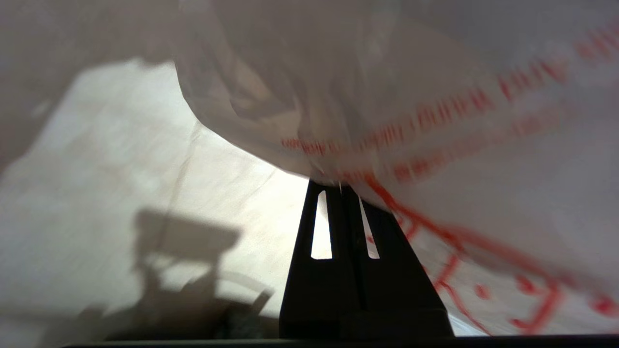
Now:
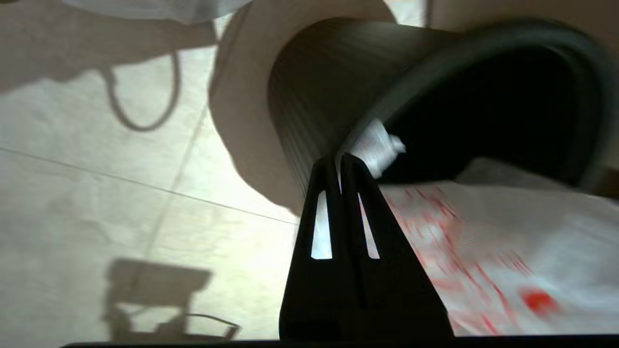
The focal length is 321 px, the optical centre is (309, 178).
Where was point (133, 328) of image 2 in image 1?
[163, 287]
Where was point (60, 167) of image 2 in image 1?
[76, 103]
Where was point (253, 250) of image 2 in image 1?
[285, 210]
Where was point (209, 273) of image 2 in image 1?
[238, 232]
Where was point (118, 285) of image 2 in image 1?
[146, 237]
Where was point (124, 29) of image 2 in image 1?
out of view
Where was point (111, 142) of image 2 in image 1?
[126, 75]
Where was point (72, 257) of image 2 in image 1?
[98, 203]
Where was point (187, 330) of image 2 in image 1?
[217, 293]
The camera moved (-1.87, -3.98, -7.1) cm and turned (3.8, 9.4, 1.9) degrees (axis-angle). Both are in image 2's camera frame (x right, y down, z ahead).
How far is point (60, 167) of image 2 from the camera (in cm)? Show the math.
Same point in image 1: (76, 103)
Lens distortion: small
Without the rotation = (76, 103) rotated by (-3.8, -9.4, -1.9) degrees = (-14, 125)
Parallax in x = -14 - 60 = -74 px
Pixels from centre = -14 - 309 = -323 px
Depth = (focal length * move right - pixels from centre * move ahead) / parallax = (321 * (-1.87) - (-323) * (-7.1)) / (-74) = (-600.27 - 2293.3) / (-74) = -2893.57 / (-74) = 39.1 cm
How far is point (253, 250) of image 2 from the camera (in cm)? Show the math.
Same point in image 1: (285, 210)
Lens distortion: small
Without the rotation = (285, 210) rotated by (-3.8, -9.4, -1.9) degrees = (232, 235)
Parallax in x = 232 - 253 = -21 px
Pixels from centre = 232 - 309 = -77 px
Depth = (focal length * move right - pixels from centre * move ahead) / parallax = (321 * (-1.87) - (-77) * (-7.1)) / (-21) = (-600.27 - 546.7) / (-21) = -1146.97 / (-21) = 54.6 cm
